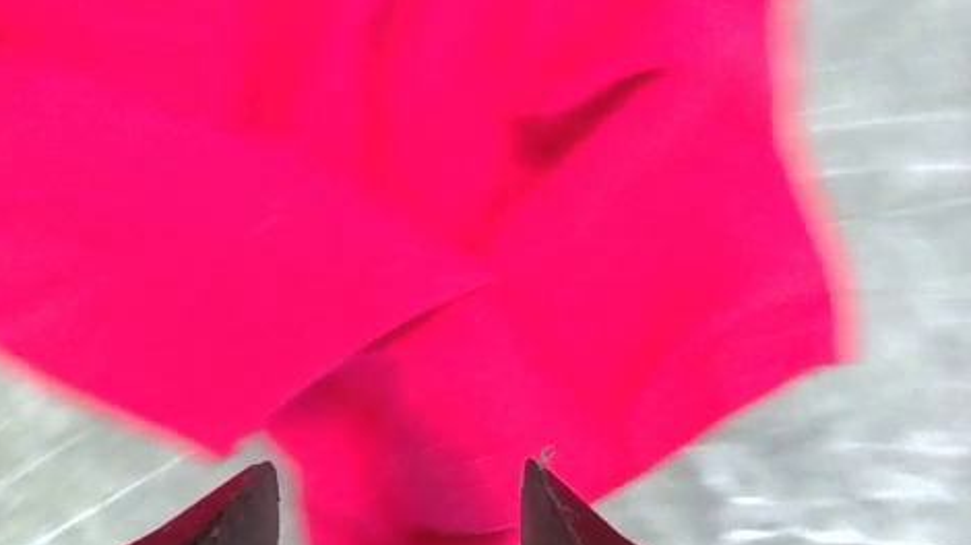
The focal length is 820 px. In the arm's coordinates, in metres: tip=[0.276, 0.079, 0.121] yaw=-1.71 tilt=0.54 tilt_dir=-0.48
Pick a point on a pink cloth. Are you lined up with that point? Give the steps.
Pink cloth: pixel (405, 186)
Spot straight below the gripper: (355, 359)
Offset right in the picture ≈ 0.019 m
Offset up in the picture ≈ 0.040 m
Picture right, in the arm's axes = (cos(yaw), sin(yaw)) = (cos(-1.71), sin(-1.71)) = (-0.139, -0.990)
Picture up, in the arm's axes = (-sin(yaw), cos(yaw)) = (0.990, -0.139)
Move = offset right × picture right + offset up × picture up = 0.019 × (-0.139, -0.990) + 0.040 × (0.990, -0.139) = (0.037, -0.024) m
Target = tip + move = (0.276, 0.079) + (0.037, -0.024) = (0.313, 0.055) m
Length of the move = √(0.037² + (-0.024)²) = 0.044 m
Lined up (within 0.02 m)? 0.044 ≥ 0.02, so no
